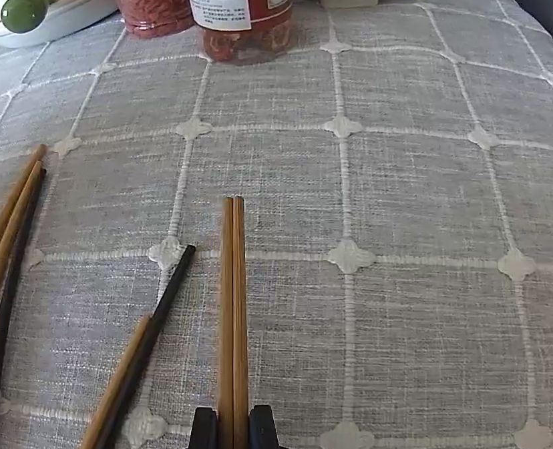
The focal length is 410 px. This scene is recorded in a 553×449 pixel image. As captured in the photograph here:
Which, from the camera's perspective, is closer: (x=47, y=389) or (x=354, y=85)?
(x=47, y=389)

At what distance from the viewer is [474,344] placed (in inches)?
5.28

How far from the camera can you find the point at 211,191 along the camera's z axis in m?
0.18

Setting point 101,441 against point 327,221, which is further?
point 327,221

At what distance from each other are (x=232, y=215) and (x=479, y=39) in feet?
0.71

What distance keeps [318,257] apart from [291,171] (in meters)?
0.04

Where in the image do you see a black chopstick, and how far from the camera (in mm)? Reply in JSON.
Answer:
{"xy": [166, 293], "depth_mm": 151}

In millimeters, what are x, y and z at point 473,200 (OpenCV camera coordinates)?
(87, -14, 168)

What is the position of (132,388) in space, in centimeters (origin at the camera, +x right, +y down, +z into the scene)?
(-5.2, 5.8, 13.2)

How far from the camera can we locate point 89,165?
19.4cm

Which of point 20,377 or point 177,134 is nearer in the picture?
point 20,377

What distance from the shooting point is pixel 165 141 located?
19.7 cm

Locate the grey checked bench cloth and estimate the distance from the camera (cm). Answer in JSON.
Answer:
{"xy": [433, 279], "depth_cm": 14.9}

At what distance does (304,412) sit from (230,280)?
51 mm

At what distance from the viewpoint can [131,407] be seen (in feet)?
0.42

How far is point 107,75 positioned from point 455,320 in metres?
0.24

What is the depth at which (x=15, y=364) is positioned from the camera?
0.459ft

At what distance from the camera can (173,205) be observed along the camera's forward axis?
0.17 m

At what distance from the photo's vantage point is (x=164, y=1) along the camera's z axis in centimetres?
23.6
